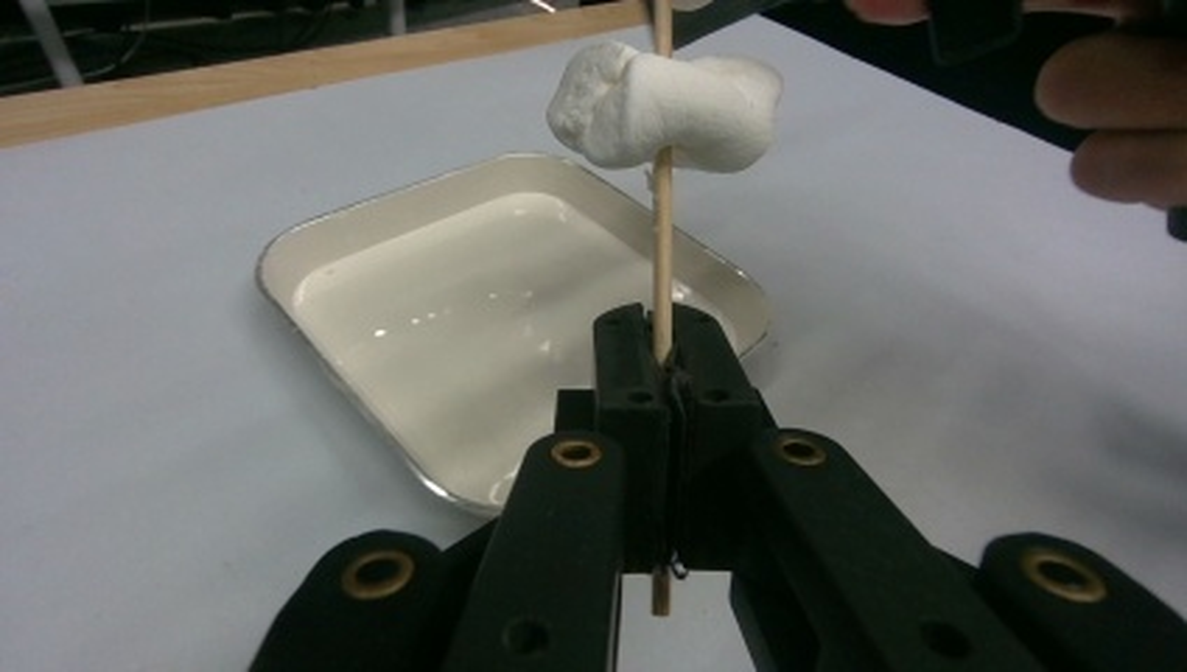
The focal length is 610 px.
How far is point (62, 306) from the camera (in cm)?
21.3
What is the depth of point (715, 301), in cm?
25.3
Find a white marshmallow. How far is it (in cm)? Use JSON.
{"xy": [639, 102], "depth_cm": 10.1}
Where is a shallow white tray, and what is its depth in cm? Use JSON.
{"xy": [443, 287], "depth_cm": 24.3}
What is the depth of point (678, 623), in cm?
16.5
